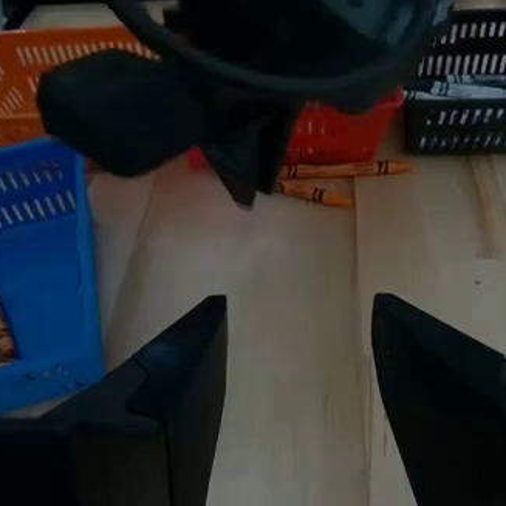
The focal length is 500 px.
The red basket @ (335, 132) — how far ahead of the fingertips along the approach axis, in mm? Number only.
224
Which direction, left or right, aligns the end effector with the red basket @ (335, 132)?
right
